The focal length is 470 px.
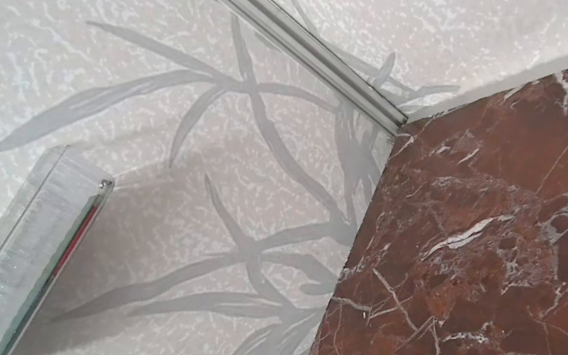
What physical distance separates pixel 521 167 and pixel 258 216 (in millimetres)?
378

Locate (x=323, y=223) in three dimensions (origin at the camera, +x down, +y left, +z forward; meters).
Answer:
(0.072, -0.065, 0.750)

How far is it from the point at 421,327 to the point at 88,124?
46.6cm

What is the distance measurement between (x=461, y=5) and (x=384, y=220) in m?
0.269

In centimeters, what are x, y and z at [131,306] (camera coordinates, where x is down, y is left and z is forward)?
(16.2, 19.4, 63.3)

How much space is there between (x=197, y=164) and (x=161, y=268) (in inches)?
5.58

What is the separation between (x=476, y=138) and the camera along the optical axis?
0.564 metres

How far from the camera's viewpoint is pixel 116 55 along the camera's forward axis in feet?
2.179

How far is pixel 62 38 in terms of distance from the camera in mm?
643

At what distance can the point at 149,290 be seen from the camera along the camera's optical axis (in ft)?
2.113

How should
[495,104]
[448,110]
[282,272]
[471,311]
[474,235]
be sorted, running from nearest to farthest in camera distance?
[471,311]
[474,235]
[495,104]
[448,110]
[282,272]

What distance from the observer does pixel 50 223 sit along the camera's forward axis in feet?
1.684

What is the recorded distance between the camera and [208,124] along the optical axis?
698 millimetres

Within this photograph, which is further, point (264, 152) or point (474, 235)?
point (264, 152)

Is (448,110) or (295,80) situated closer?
(448,110)

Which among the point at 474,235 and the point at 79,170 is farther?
the point at 79,170

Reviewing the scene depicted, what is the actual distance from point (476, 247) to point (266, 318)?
348 mm

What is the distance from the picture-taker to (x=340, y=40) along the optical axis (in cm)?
72.2

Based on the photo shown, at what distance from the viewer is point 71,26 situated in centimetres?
64.8

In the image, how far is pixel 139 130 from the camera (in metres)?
0.663

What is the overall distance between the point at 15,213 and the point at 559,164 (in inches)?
21.38

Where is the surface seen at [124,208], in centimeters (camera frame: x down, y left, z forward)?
(4.3, 20.1, 64.6)

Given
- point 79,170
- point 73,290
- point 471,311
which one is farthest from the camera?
point 73,290
